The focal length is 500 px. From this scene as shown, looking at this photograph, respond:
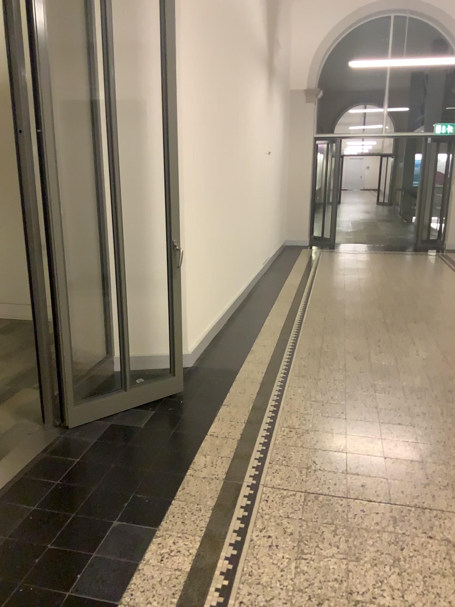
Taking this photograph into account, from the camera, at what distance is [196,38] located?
151 inches

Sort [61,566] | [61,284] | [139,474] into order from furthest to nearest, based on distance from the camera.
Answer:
[61,284] > [139,474] > [61,566]

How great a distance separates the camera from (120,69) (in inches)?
132

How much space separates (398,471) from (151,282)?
2.08 metres

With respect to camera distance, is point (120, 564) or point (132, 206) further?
point (132, 206)

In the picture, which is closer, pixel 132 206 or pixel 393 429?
pixel 393 429

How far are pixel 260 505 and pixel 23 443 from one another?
1395 mm

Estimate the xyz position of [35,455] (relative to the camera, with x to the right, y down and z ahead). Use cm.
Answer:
(-102, 85, 269)

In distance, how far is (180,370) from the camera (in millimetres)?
3469

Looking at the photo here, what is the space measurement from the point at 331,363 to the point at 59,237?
7.77 ft

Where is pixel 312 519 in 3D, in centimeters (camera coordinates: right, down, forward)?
(38, 99, 224)

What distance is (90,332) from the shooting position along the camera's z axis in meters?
3.79

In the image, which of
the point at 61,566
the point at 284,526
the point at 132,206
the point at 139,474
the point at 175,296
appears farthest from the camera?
the point at 132,206

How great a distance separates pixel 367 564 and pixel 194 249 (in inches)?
105

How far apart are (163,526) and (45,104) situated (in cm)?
211

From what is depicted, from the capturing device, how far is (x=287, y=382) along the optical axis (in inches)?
146

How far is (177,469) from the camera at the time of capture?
2.60 metres

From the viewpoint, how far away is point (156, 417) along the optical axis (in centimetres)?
314

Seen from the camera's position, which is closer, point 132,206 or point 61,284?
point 61,284

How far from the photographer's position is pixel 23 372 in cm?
380

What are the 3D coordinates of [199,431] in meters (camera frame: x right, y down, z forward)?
(-0.16, 0.80, 2.98)

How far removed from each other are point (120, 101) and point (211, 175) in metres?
1.15

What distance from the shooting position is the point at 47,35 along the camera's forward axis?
2520 mm
